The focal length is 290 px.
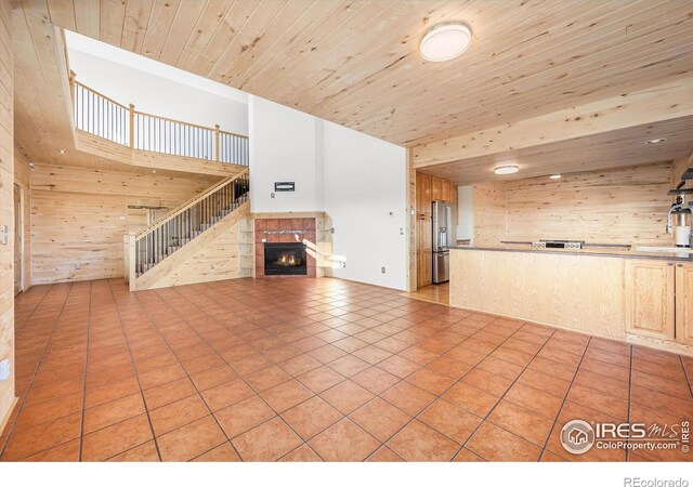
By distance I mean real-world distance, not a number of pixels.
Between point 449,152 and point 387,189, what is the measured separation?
1473 mm

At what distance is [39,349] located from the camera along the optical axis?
2.89 metres

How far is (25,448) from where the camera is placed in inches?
60.6

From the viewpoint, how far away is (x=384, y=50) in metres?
2.48

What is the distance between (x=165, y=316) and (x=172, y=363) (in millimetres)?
1694

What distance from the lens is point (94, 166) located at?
649cm

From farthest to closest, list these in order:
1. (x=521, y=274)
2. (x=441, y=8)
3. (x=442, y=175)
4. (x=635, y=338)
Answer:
(x=442, y=175) > (x=521, y=274) > (x=635, y=338) > (x=441, y=8)

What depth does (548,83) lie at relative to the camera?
9.75 ft

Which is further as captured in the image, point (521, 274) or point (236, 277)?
point (236, 277)

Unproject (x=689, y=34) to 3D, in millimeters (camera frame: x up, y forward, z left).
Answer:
(1611, 2225, -2636)

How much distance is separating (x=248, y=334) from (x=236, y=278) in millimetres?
4180

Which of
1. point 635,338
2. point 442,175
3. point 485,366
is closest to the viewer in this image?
point 485,366

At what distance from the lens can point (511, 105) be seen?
346 cm

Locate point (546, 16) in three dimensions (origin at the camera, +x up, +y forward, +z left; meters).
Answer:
(1.64, 2.09, -1.44)

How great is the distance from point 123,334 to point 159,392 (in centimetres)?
166

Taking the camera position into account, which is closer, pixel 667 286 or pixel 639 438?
pixel 639 438

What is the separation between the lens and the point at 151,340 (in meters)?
3.14

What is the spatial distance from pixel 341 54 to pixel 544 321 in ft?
12.4

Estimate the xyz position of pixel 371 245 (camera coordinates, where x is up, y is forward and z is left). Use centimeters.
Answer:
(-4, 624, -55)

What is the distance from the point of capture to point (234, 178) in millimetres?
7492

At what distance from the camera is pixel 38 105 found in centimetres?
360

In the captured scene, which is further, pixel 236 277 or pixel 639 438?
pixel 236 277

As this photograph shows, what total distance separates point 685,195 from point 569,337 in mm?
3422
